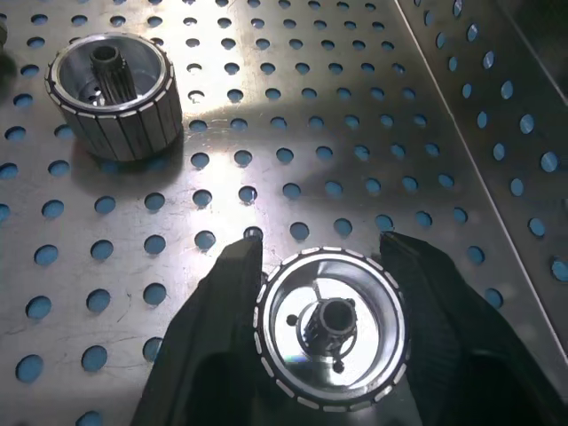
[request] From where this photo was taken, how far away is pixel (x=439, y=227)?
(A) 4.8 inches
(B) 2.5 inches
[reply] A
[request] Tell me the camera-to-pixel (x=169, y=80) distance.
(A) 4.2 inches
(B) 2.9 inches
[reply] A
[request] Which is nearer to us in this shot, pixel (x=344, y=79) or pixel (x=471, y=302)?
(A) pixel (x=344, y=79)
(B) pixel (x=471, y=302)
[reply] B
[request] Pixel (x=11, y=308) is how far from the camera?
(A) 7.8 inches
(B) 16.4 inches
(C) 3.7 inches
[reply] C
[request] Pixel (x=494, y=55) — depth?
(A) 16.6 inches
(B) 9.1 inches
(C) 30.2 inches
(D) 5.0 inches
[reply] D
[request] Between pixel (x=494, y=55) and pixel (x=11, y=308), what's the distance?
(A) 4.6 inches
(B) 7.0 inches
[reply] B
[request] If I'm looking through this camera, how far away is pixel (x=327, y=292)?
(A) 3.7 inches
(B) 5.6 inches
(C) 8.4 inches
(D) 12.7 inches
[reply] A
